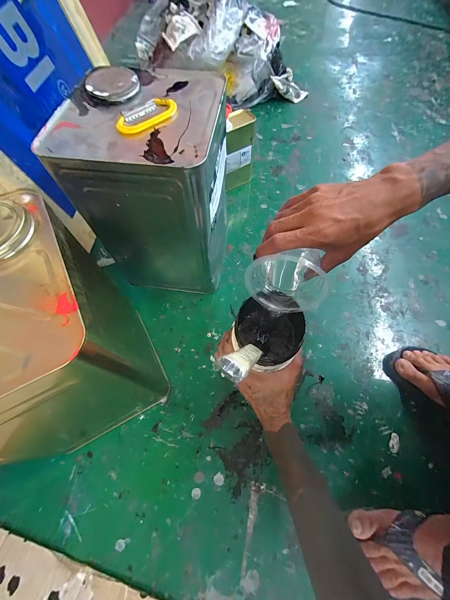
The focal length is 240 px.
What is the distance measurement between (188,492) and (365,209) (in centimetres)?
53.1

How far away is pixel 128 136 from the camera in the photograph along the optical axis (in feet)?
1.127

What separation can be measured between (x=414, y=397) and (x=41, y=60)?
1063 millimetres

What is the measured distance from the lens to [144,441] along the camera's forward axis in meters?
0.481

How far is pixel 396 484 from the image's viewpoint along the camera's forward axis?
0.440 m

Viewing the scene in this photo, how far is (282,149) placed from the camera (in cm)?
86.3

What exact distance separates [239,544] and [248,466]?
110 millimetres

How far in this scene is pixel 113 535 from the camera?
1.368 feet

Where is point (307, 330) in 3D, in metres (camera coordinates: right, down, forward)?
(0.192, 0.070, 0.567)

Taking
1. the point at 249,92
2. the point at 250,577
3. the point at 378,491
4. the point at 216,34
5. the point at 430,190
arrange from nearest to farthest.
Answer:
the point at 430,190, the point at 250,577, the point at 378,491, the point at 216,34, the point at 249,92

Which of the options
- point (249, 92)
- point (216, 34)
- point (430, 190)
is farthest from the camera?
point (249, 92)

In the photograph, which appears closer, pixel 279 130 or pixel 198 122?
pixel 198 122

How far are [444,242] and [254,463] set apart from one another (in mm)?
759

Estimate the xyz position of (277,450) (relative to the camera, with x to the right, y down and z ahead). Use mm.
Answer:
(101, 288, 467)

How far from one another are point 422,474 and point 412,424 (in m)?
0.082

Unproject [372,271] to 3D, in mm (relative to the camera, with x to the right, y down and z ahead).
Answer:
(383, -73, 635)

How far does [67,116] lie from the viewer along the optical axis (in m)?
0.365

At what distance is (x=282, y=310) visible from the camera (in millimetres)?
372

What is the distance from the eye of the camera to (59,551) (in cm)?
39.9

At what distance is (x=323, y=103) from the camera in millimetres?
979

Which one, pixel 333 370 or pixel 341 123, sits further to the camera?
pixel 341 123

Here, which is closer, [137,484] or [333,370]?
[137,484]

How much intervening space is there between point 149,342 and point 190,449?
0.778 feet
